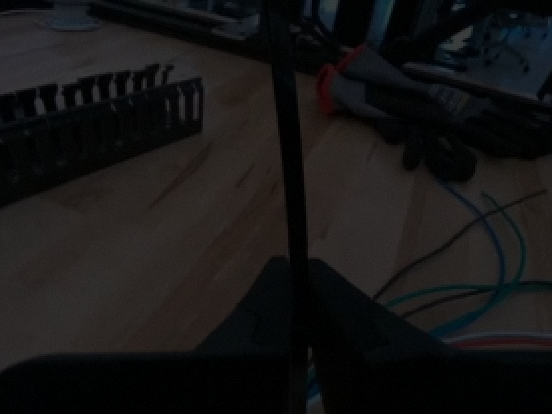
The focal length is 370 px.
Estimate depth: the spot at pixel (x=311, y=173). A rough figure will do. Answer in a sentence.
The distance between the camera and the spot at pixel (x=311, y=173) comes out to 0.30 m.
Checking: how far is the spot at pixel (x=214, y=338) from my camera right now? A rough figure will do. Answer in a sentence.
Measured from the camera, the spot at pixel (x=214, y=338) is 0.06 m away.
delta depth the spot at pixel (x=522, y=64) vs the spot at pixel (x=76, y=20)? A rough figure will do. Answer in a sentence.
Relative to the spot at pixel (x=76, y=20), the spot at pixel (x=522, y=64) is further back by 2.77 m.
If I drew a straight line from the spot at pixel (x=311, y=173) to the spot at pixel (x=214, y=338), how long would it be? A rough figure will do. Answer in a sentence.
Going straight from the spot at pixel (x=311, y=173) to the spot at pixel (x=214, y=338) covers 0.25 m.
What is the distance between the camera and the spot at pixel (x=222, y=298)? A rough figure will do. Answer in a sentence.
In this image, the depth of the spot at pixel (x=222, y=298) is roughly 0.19 m.
